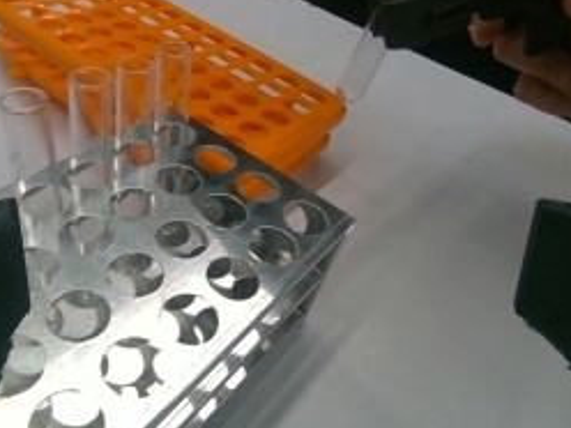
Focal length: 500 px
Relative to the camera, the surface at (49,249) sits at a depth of 15.5 centimetres.
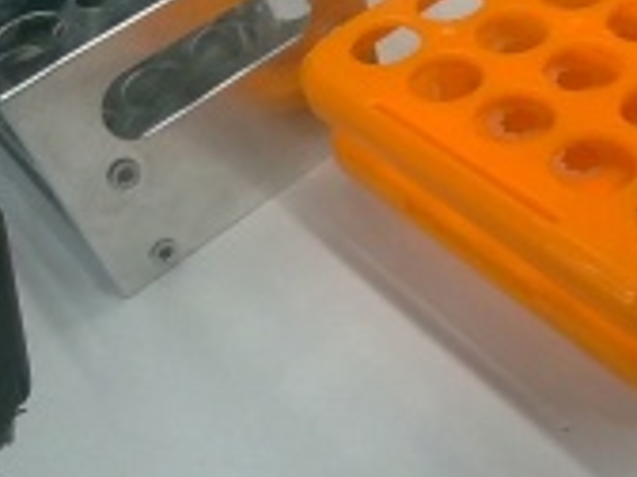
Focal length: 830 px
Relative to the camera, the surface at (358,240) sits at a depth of 23.3 centimetres.
